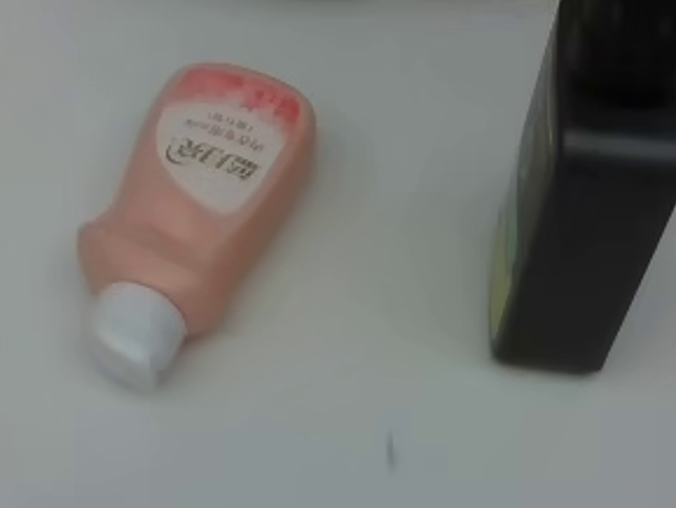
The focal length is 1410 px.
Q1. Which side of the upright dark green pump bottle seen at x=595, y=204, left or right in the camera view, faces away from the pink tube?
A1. right

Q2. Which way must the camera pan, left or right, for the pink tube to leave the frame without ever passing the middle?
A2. right

